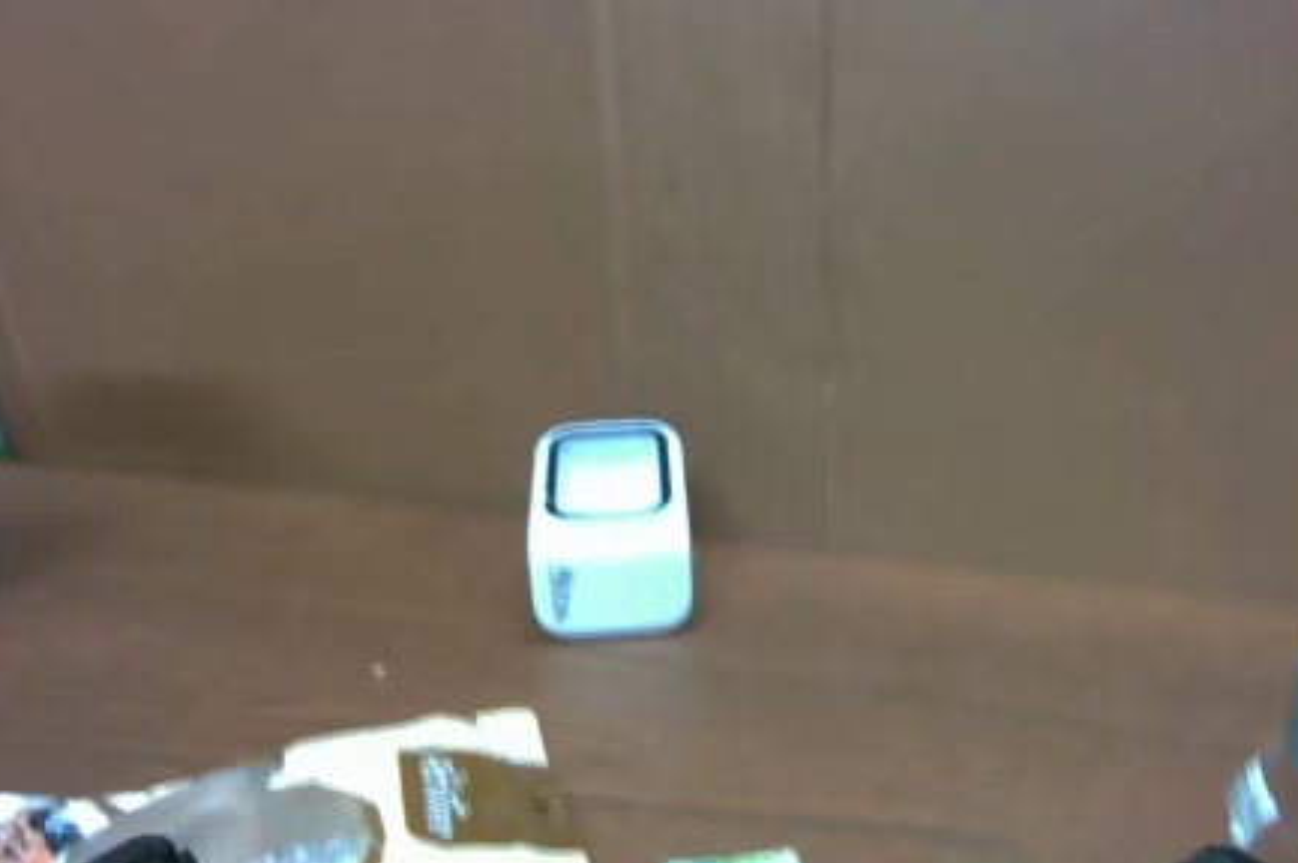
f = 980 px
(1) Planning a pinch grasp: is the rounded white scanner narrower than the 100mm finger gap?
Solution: Yep
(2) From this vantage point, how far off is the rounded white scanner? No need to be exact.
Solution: 528mm
